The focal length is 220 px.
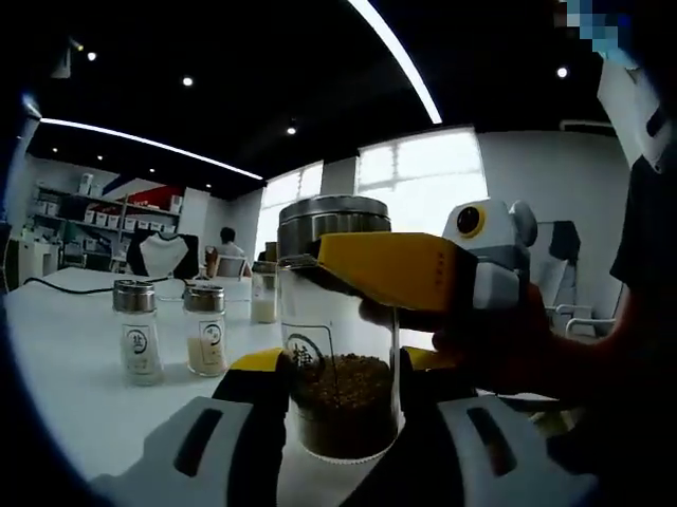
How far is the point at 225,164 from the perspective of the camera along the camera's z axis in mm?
3271

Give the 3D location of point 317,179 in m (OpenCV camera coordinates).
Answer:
(-0.461, -1.214, 3.523)

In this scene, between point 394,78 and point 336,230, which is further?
point 394,78

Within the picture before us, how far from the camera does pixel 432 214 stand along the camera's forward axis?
2400 mm

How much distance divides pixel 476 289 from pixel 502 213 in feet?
0.294

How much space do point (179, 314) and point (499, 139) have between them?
2.988 m

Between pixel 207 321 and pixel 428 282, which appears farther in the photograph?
pixel 207 321

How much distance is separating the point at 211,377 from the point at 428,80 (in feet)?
8.893

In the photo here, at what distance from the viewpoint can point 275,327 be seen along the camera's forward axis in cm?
38.3

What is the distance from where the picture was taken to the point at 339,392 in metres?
0.077

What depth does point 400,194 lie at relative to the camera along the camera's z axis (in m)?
2.657

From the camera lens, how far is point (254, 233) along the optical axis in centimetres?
430.4

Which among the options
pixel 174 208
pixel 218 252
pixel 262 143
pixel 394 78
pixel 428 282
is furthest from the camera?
pixel 174 208

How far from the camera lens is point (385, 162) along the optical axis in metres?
2.819

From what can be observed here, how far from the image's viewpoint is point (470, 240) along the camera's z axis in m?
0.145

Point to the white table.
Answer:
[74, 370]

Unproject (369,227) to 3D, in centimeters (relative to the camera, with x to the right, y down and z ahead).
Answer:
(0.9, -0.9, 8.4)

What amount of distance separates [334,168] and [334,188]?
14.06 inches
